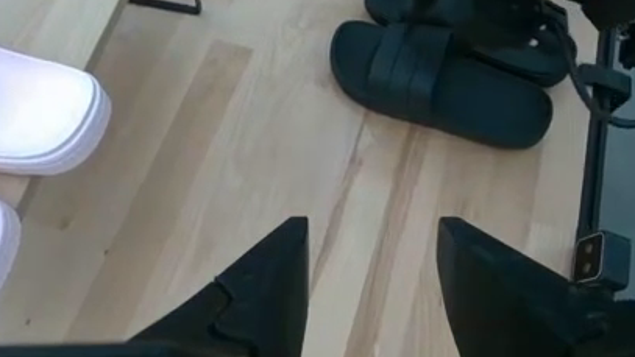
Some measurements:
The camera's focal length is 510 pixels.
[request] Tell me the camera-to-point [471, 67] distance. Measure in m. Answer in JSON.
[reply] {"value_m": 0.518}
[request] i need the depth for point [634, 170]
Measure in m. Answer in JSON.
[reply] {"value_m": 1.356}
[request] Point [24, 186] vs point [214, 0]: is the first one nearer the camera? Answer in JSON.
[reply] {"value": true}
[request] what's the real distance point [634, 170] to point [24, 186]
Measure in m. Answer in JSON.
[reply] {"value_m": 1.475}
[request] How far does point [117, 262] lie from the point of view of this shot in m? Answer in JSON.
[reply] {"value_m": 0.474}
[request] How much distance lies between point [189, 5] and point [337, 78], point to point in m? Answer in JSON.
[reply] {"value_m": 0.201}
